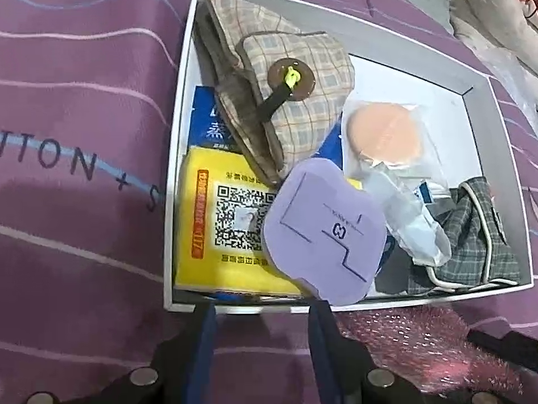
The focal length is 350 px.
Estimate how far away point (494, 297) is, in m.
0.22
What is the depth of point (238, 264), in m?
0.16
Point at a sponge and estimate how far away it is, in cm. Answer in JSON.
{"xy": [423, 345], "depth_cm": 16.6}
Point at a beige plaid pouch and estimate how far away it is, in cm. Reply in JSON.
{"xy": [281, 82], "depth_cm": 15.7}
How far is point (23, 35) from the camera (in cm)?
15.4
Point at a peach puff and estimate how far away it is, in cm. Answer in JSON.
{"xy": [386, 131], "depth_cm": 21.8}
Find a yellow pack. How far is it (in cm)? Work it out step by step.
Location: (218, 219)
Edge pixels: (236, 293), (246, 160)
Size in the image = sqrt((246 - 236)^2 + (293 - 160)^2) = 133 px
True size: about 6.5 cm
Depth = focal length * true size / size in the image = 350 * 6.5 / 133 = 17.1 cm
